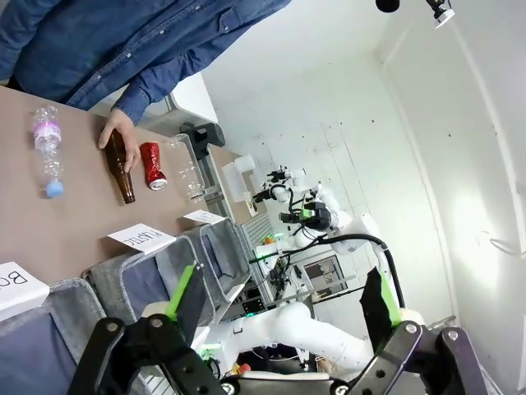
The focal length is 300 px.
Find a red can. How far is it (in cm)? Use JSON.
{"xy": [156, 180], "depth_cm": 78.1}
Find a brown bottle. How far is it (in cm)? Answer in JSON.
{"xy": [116, 151], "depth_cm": 63.2}
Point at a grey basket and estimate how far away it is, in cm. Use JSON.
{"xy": [216, 240], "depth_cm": 104.0}
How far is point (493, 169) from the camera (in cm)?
202.1
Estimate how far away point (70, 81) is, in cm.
53.4
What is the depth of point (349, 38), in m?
2.965
